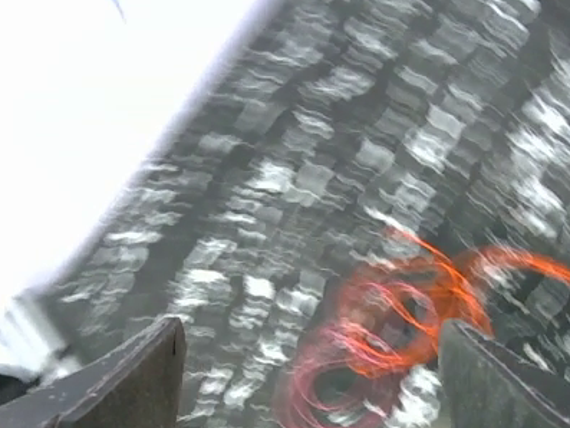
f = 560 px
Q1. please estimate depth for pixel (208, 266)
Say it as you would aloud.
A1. Sixty-seven centimetres

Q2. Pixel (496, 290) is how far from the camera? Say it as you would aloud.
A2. Forty-seven centimetres

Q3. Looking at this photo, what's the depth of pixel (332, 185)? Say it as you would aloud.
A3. Sixty-three centimetres

